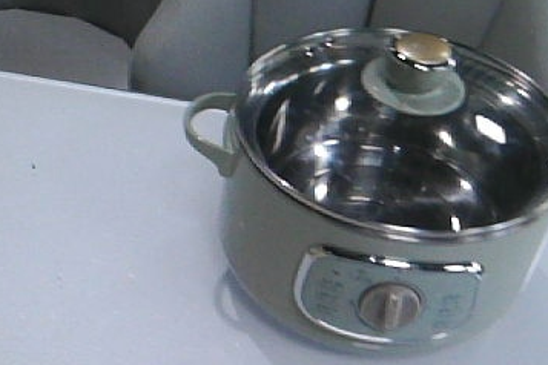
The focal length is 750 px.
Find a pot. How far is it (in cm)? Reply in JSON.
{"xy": [425, 253], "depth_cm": 46.5}
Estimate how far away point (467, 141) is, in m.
0.513
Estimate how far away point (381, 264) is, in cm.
46.8
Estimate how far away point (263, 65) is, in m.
0.559
